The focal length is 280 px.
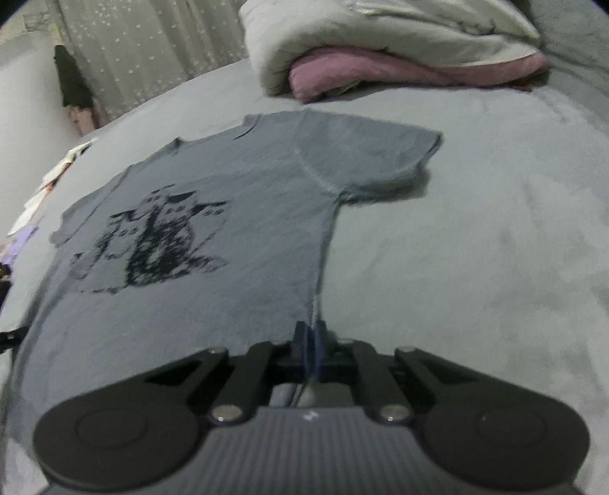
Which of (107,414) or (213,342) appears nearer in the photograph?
(107,414)

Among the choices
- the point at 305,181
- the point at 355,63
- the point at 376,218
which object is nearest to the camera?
the point at 376,218

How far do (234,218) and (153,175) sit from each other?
0.249 metres

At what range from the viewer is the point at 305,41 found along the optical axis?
357 mm

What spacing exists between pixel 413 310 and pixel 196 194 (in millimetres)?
264

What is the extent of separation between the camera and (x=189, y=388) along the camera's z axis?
6.3 cm

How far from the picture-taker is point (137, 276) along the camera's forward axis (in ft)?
0.796

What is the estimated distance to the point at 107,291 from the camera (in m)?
0.243

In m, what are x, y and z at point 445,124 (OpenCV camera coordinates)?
(0.162, -0.167, 0.284)

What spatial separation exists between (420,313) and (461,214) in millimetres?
93

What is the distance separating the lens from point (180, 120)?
0.590 meters

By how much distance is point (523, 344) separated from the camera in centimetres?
12.4

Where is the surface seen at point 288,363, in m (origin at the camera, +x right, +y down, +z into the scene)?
(-0.007, 0.033, 0.089)

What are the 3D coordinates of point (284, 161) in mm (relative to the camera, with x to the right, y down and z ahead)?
(-29, -111, 295)

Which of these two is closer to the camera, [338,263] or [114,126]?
[338,263]

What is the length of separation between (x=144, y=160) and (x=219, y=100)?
0.910 feet

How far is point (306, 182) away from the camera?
0.257 meters

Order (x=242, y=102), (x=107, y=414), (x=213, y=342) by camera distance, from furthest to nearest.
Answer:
(x=242, y=102) → (x=213, y=342) → (x=107, y=414)

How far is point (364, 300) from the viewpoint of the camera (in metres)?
0.173

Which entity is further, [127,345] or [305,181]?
[305,181]

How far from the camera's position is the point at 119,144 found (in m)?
0.684

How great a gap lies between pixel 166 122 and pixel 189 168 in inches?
17.00

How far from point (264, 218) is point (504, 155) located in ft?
0.824
